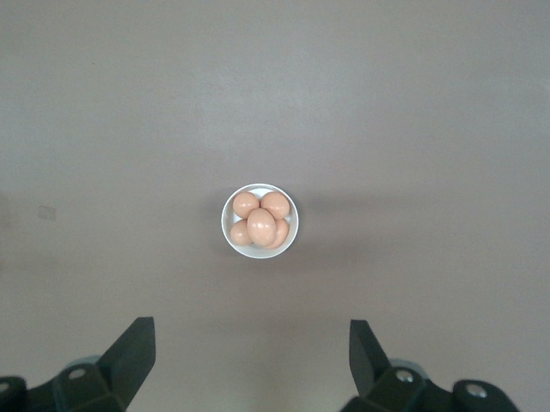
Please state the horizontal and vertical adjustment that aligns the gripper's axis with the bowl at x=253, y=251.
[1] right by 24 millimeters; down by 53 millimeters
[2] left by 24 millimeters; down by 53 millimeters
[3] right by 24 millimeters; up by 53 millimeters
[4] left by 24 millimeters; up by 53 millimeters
2
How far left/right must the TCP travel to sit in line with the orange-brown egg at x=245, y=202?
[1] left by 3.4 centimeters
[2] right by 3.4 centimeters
1
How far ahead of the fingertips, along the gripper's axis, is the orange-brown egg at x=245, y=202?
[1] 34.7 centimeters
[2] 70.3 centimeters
1
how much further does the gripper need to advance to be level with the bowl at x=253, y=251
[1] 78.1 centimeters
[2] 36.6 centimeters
2
